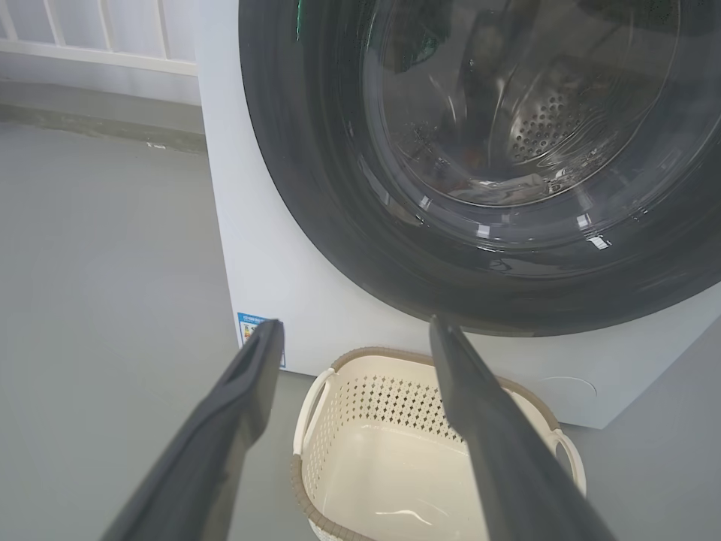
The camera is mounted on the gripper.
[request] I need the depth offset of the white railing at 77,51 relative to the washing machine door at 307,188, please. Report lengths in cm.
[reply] 57.9
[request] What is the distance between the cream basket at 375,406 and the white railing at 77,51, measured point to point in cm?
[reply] 114.2
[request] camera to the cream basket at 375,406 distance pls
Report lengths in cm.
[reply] 52.1
